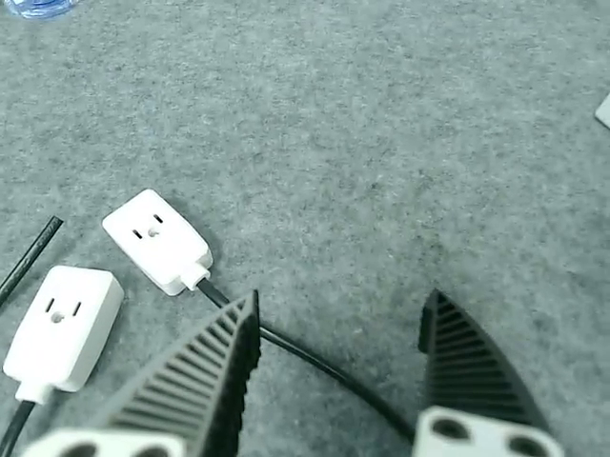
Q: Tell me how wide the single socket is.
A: 30 mm
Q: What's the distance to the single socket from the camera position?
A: 200 mm
